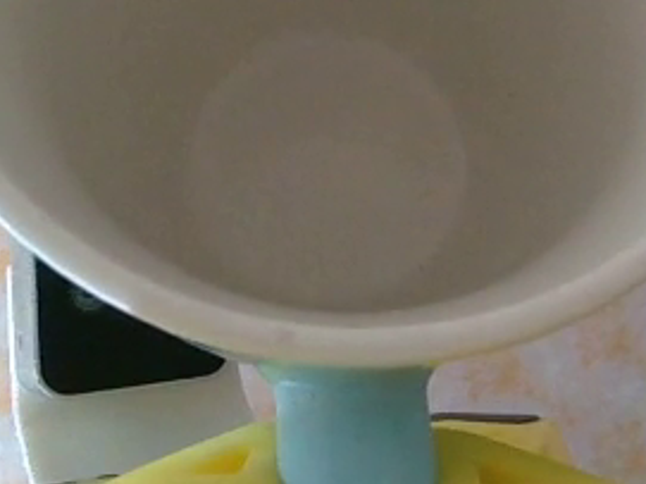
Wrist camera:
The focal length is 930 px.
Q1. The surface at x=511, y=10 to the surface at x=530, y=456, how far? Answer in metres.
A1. 0.068 metres

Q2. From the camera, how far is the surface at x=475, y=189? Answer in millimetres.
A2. 144 millimetres

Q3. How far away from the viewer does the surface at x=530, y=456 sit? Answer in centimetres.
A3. 8.5 centimetres

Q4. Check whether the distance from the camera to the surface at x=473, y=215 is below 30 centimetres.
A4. Yes

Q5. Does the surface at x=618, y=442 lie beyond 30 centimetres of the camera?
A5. Yes

